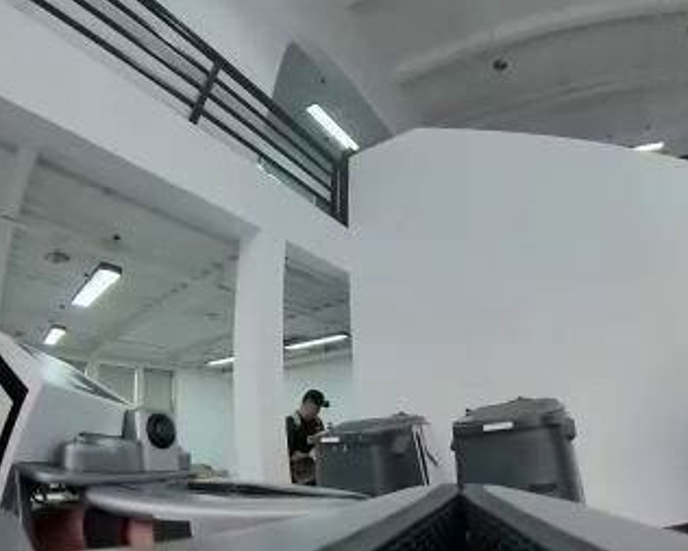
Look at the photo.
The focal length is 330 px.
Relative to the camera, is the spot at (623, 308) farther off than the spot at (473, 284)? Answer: no
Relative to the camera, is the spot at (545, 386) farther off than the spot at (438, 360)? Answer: no
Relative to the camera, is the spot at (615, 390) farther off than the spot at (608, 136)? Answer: no
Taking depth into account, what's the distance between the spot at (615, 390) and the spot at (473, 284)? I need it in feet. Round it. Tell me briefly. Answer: 4 feet
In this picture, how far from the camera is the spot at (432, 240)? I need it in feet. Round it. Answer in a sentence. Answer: Its depth is about 8 feet.
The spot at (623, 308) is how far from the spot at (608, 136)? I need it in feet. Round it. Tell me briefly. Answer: Roughly 18 feet.
